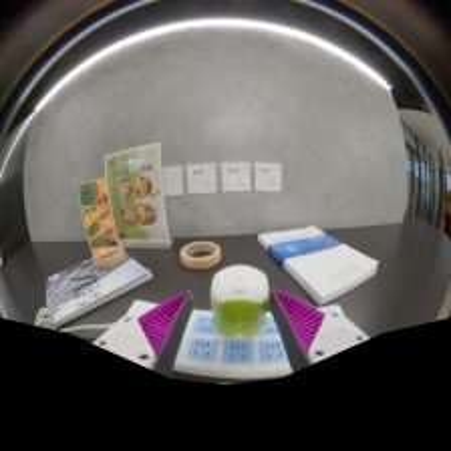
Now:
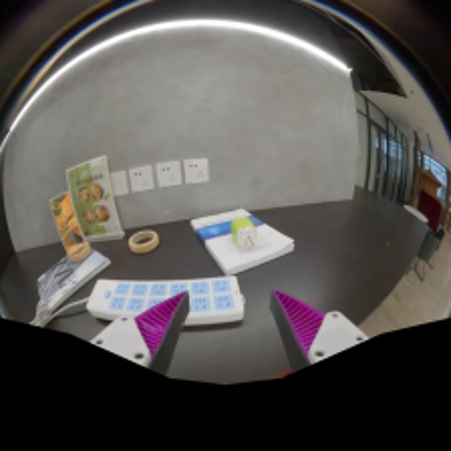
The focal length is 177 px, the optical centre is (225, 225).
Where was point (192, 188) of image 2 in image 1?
[261, 197]
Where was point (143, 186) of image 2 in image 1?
[203, 187]
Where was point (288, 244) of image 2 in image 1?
[373, 267]
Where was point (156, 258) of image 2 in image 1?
hidden
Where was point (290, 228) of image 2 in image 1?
[365, 250]
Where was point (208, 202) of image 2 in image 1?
[277, 215]
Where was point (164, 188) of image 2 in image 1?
[228, 193]
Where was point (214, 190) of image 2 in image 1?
[285, 202]
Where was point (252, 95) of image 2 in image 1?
[322, 103]
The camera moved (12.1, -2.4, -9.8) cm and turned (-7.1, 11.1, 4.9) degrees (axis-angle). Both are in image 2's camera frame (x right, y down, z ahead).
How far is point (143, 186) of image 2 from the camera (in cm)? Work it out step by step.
In image 1: (203, 187)
Lens distortion: too large to triangulate
Estimated depth ≈ 58.3 cm
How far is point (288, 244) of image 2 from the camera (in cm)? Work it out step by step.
In image 1: (373, 267)
Lens distortion: too large to triangulate
Estimated depth ≈ 46.3 cm
